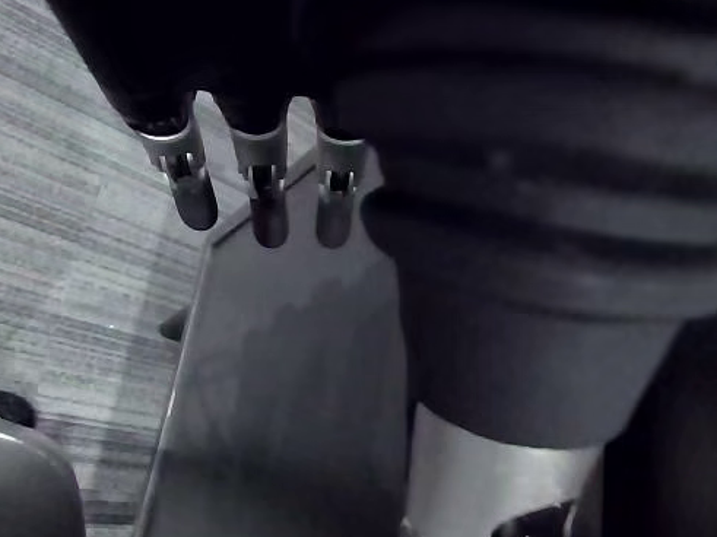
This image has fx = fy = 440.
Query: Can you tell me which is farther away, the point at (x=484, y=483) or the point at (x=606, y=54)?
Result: Between the point at (x=484, y=483) and the point at (x=606, y=54), the one lying at greater depth is the point at (x=484, y=483).
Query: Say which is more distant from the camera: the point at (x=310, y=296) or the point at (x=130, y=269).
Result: Of the point at (x=310, y=296) and the point at (x=130, y=269), the more remote from the camera is the point at (x=130, y=269).
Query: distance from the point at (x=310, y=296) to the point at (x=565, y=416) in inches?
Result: The point at (x=565, y=416) lies at a distance from the point at (x=310, y=296) of about 5.9 inches.
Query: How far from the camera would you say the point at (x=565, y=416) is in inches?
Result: The scene depth at the point at (x=565, y=416) is 2.6 inches.
